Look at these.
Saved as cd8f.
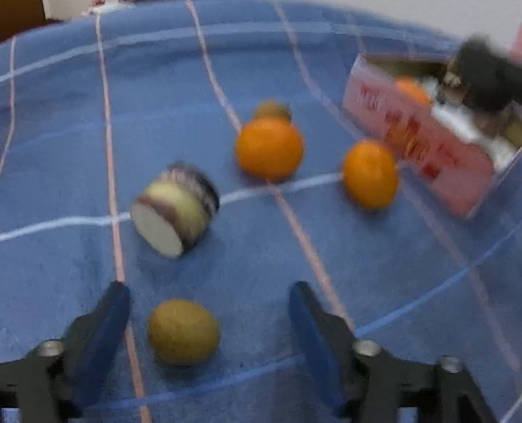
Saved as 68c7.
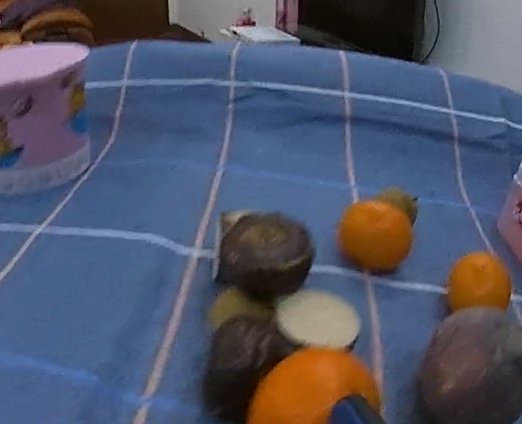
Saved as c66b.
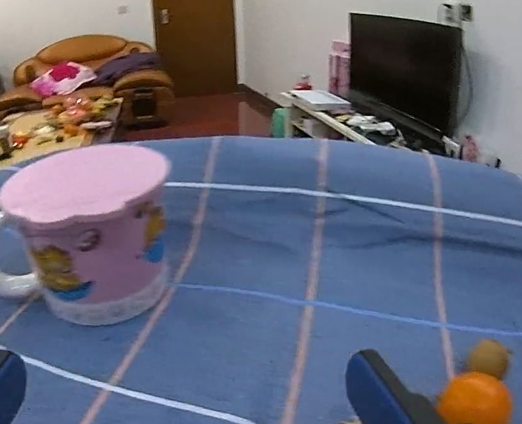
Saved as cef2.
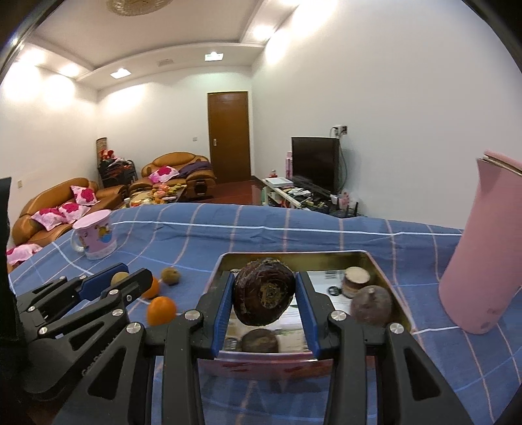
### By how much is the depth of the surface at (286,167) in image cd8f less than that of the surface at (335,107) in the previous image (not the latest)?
180.1 centimeters

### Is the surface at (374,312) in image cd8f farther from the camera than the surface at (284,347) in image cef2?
nope

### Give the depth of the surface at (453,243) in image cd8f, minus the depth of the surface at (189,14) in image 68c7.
-368.5 centimeters

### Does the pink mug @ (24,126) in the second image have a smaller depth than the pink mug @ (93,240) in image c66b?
nope

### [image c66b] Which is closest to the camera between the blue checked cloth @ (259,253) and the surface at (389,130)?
the blue checked cloth @ (259,253)

